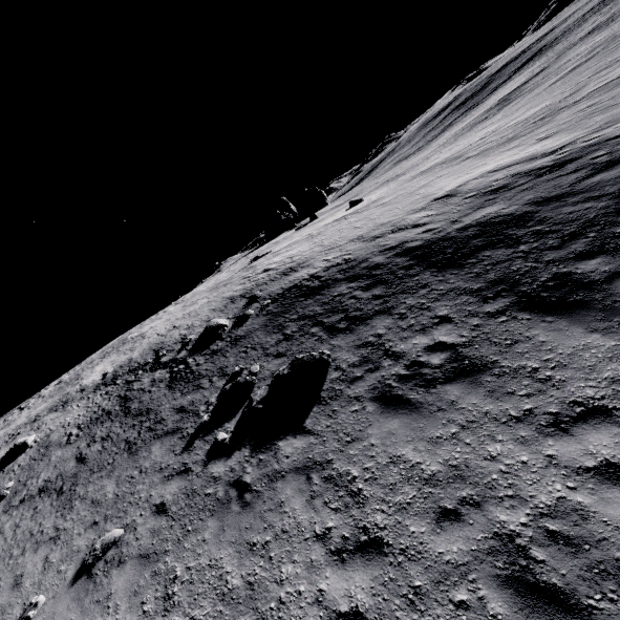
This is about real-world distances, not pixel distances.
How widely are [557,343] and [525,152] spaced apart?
14.4 m

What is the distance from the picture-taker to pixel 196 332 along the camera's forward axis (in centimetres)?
1914

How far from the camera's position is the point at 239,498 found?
7560mm

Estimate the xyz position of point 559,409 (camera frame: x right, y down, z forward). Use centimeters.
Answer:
(421, 169, 569)

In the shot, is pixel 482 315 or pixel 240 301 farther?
pixel 240 301

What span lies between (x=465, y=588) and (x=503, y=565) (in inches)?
22.6

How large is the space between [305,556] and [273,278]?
632 inches

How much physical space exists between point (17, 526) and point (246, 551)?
9454 mm

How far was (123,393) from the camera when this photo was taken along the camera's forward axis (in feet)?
53.0

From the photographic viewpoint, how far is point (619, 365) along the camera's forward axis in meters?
5.80

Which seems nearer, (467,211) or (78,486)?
(78,486)

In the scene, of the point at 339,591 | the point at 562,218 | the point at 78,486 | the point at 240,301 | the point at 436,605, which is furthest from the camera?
the point at 240,301

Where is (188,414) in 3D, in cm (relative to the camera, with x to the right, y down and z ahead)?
(-433, 374, 1177)

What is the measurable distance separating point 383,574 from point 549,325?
5901 millimetres

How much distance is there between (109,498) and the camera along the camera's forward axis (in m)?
9.70

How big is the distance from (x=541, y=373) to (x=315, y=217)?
5693 cm

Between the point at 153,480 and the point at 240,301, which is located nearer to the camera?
the point at 153,480

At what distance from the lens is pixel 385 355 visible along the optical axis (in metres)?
9.25

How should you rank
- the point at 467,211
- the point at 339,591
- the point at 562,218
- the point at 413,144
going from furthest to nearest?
the point at 413,144, the point at 467,211, the point at 562,218, the point at 339,591

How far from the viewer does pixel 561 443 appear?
17.2ft

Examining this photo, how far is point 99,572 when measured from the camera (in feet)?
24.9

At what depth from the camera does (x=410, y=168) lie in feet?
152

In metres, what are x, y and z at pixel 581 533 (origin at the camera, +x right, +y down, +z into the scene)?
(3.44, 2.84, 4.24)
